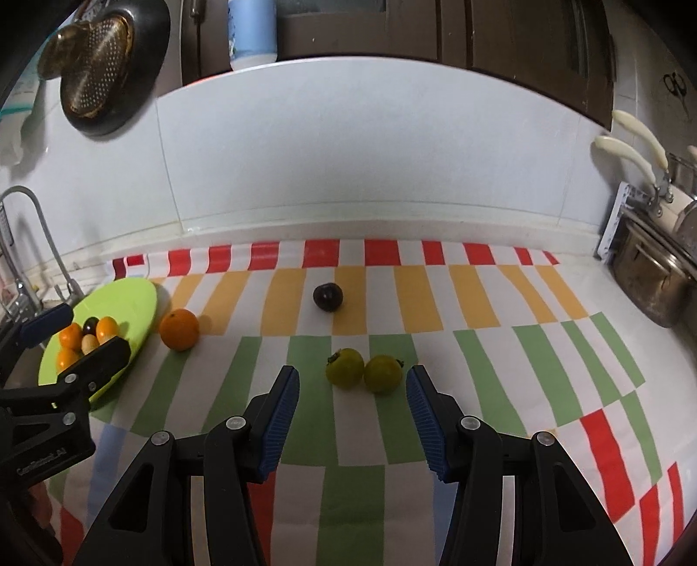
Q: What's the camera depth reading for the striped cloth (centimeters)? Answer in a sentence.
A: From the lens, the striped cloth is about 23.1 cm away.
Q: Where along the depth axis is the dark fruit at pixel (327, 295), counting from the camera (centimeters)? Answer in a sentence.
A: Relative to the camera, the dark fruit at pixel (327, 295) sits at a depth of 24.9 cm.
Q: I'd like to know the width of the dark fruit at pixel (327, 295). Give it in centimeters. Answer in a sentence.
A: The dark fruit at pixel (327, 295) is roughly 2.8 cm across.
